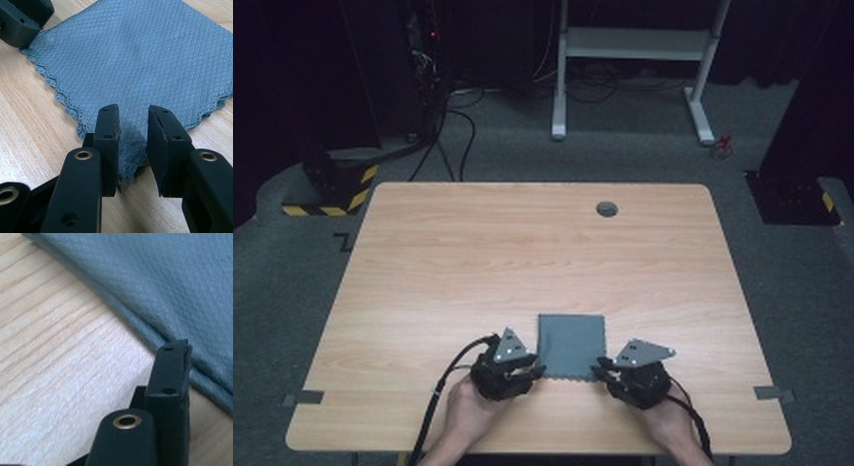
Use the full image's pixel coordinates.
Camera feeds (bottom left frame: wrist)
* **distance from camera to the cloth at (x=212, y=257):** 12.6 cm
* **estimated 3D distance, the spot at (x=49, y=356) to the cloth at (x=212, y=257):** 7.0 cm
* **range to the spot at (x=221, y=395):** 9.8 cm
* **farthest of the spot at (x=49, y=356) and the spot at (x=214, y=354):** the spot at (x=49, y=356)
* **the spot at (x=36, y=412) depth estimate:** 11.4 cm
